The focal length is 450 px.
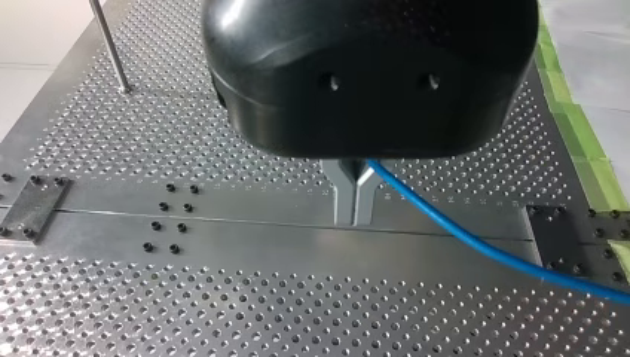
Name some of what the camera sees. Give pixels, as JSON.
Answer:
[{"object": "blue cable", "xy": [476, 246]}]

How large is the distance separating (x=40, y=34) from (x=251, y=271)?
1.707 m

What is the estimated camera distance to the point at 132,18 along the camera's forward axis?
2.764 ft

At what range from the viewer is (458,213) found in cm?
56.0

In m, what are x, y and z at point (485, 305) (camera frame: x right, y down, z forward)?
(0.175, 0.120, 0.480)

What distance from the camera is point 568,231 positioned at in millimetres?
542

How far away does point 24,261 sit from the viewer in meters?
0.505

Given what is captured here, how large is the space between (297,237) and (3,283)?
32.2cm

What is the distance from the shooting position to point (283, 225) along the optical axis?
0.544 m

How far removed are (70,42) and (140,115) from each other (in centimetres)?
134.9

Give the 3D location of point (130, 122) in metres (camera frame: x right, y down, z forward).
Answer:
(-0.275, -0.101, 0.656)

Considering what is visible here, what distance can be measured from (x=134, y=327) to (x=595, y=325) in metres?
0.473

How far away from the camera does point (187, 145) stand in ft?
2.061

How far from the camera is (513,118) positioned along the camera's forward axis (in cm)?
68.0

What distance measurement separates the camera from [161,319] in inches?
18.23

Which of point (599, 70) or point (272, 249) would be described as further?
point (599, 70)

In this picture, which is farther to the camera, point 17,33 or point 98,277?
point 17,33

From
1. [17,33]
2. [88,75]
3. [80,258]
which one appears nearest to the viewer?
[80,258]
